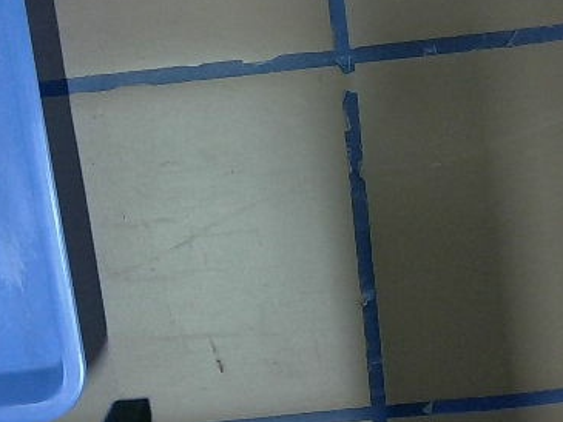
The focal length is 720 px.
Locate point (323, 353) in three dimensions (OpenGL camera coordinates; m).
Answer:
(0.028, -0.094, -0.481)

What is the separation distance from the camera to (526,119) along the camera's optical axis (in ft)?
1.437

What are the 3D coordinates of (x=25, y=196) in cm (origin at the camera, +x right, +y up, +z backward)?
(-16.2, 1.0, -46.1)

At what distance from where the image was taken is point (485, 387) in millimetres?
482

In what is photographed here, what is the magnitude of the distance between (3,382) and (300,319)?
7.82 inches

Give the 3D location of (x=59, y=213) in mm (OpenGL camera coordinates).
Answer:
(-133, -1, -435)

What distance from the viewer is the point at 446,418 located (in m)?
0.488

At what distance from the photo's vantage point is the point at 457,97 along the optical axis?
17.19 inches

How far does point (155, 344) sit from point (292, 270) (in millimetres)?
104

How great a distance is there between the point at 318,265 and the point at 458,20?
7.00 inches

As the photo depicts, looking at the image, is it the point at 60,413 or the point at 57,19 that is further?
the point at 60,413

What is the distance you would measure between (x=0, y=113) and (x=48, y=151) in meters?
0.052

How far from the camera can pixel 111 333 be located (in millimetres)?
483

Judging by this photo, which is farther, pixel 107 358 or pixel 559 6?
pixel 107 358

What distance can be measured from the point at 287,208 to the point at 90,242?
12.9cm

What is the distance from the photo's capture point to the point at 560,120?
437 millimetres

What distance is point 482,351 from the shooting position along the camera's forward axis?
47.6 centimetres

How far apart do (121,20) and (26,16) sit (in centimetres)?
5.4

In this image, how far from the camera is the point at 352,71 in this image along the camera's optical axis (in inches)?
17.14

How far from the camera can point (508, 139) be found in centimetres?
44.1

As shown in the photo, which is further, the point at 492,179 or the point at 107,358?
the point at 107,358
